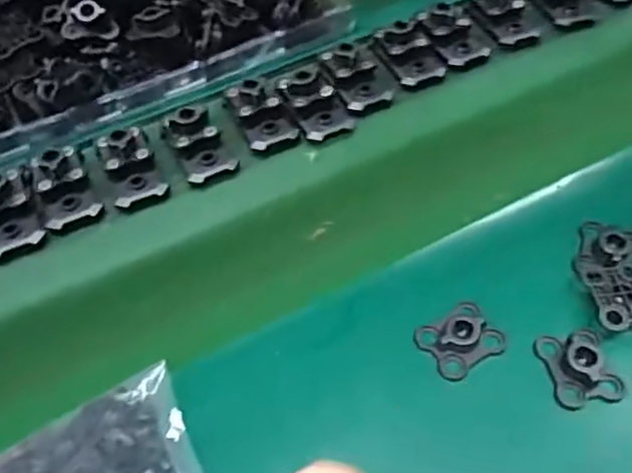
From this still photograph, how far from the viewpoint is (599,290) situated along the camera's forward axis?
0.501 m

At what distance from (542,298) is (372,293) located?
143mm

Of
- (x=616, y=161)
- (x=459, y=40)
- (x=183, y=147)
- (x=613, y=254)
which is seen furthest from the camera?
(x=459, y=40)

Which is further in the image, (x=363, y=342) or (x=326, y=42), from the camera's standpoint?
(x=326, y=42)

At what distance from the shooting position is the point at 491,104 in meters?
0.683

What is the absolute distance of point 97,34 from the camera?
70.5 cm

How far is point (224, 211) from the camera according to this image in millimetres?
610

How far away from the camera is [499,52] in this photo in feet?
2.423

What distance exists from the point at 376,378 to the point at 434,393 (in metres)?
0.051

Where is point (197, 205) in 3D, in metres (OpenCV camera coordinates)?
(-0.115, -0.029, 0.618)

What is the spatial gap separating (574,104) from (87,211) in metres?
0.511

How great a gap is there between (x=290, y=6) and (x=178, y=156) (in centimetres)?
23.3

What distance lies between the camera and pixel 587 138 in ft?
2.144

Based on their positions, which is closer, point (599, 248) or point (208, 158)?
point (599, 248)

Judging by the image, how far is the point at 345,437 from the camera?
56.1cm

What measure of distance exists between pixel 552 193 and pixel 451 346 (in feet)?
0.584

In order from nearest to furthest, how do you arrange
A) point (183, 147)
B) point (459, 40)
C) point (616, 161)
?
point (616, 161) → point (183, 147) → point (459, 40)

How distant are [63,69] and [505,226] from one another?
1.531 feet

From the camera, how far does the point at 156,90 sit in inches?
27.79

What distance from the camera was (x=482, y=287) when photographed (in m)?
0.556

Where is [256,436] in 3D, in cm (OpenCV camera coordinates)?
(-5.2, 17.4, 55.8)

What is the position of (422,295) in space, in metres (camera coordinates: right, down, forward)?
(0.094, 0.052, 0.565)
